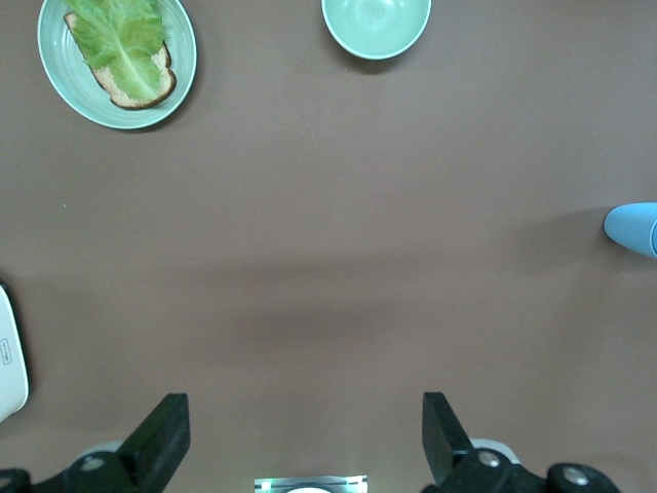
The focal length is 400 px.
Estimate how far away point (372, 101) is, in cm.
55.3
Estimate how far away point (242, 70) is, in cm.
54.1
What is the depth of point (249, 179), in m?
0.571
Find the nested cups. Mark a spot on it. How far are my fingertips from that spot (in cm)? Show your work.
Where the fingertips would meet: pixel (306, 401), depth ≈ 16.4 cm
Nested cups: pixel (631, 228), depth ≈ 53.7 cm
Ahead = object depth − fingertip depth = 53.7 − 16.4 = 37.3 cm
Right of the fingertips ≈ 41.9 cm
Down from the fingertips ≈ -9.3 cm
Total distance = √(ahead² + right² + down²) = √(37.3² + 41.9² + (-9.3)²) = 56.9 cm
